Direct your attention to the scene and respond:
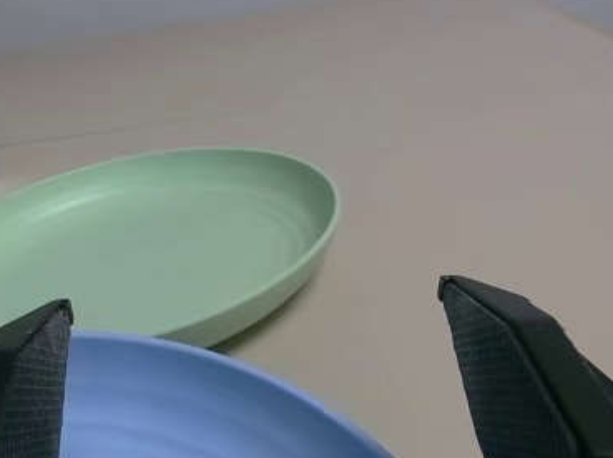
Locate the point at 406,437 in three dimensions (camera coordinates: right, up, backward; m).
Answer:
(0.028, -0.059, -0.188)

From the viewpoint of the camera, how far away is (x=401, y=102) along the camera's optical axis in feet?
1.588

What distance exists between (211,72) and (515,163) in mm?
369

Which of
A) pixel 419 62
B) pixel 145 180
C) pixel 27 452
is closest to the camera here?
pixel 27 452

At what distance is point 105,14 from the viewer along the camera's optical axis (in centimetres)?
94.2

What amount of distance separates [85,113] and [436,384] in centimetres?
46.2

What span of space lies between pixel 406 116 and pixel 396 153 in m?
0.064

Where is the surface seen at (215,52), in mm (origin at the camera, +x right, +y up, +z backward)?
(-104, 197, -739)

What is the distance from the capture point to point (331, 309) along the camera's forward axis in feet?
0.827

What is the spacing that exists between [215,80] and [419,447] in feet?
1.614

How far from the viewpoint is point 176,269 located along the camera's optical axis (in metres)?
0.285

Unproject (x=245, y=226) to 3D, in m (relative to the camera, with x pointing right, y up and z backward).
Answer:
(-0.030, 0.001, -0.315)

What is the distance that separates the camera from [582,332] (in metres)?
0.227

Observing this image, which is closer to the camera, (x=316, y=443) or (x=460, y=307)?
(x=460, y=307)

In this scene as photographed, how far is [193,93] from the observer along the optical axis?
58.5 centimetres

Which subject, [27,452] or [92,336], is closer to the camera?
[27,452]

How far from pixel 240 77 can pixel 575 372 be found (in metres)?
0.556

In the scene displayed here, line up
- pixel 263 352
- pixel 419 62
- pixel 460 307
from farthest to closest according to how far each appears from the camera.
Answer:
pixel 419 62, pixel 263 352, pixel 460 307

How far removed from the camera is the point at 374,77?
553 mm

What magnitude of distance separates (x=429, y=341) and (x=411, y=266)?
5.2cm

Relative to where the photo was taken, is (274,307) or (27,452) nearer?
(27,452)

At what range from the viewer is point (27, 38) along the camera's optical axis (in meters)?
0.949

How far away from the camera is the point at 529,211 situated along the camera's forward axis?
31.1cm
